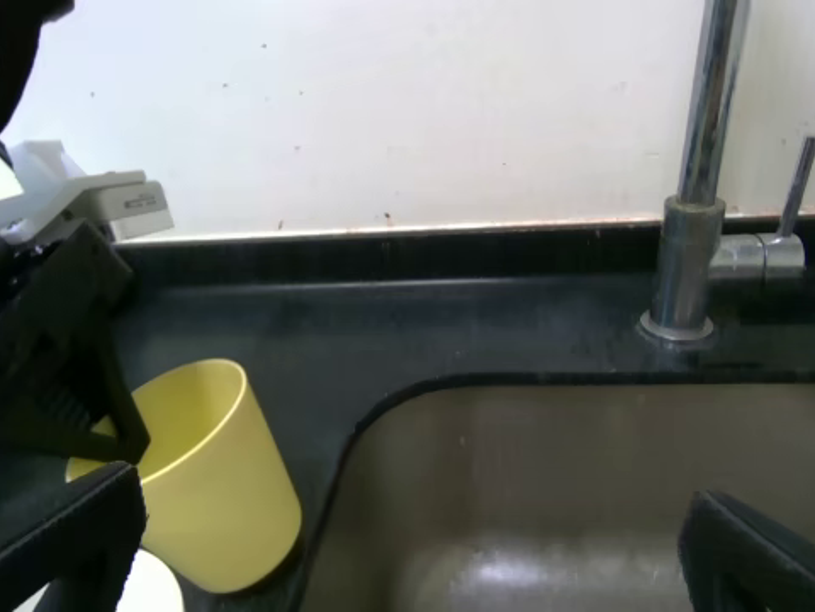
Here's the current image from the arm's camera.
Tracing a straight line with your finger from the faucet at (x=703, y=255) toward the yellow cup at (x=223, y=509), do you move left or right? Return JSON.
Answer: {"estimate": "left"}
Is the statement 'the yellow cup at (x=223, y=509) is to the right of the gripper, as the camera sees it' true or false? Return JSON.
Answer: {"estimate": "false"}
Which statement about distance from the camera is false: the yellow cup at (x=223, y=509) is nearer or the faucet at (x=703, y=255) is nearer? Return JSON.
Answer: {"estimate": "the faucet is nearer"}
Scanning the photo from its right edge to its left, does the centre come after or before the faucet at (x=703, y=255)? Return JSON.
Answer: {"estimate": "after"}
